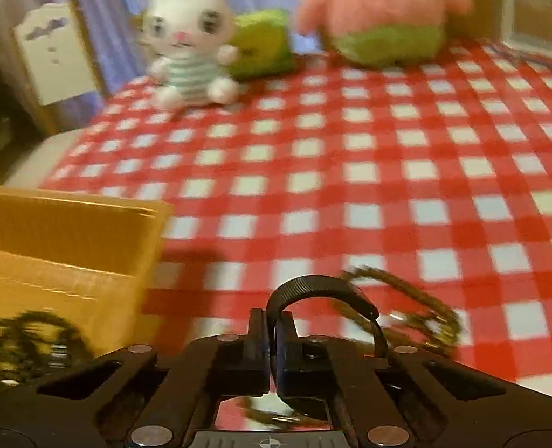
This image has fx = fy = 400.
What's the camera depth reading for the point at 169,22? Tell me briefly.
453 millimeters, roughly.
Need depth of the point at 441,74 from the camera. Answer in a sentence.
It's 473 millimeters away.
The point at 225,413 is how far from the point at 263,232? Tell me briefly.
roughly 156 millimeters
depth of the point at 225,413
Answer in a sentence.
I'd estimate 229 millimeters.
